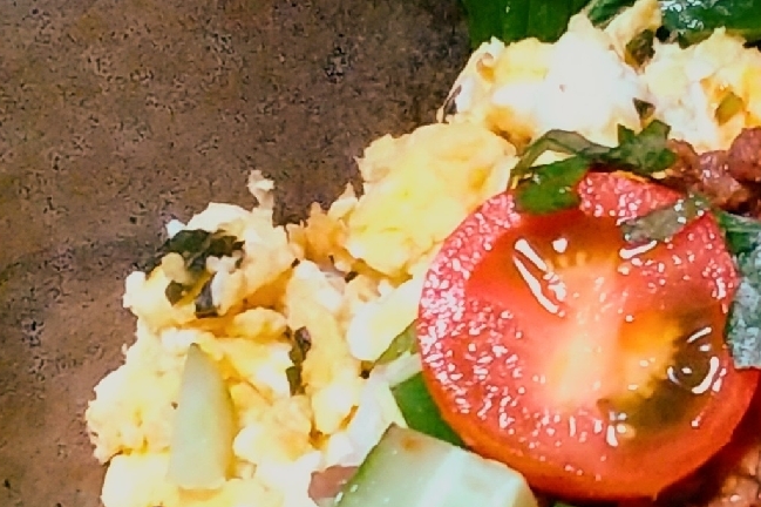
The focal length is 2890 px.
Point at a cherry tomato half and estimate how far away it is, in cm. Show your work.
Pixel: (585, 343)
Edge pixels: (433, 261), (735, 423)
Size in the image = sqrt((735 - 433)^2 + (423 - 261)^2) = 343 px
Real size ≈ 2.9 cm
Depth = focal length * real size / size in the image = 2890 * 2.9 / 343 = 24.4 cm
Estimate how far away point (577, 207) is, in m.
0.250
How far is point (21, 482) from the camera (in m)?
0.251
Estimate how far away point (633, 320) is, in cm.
24.3
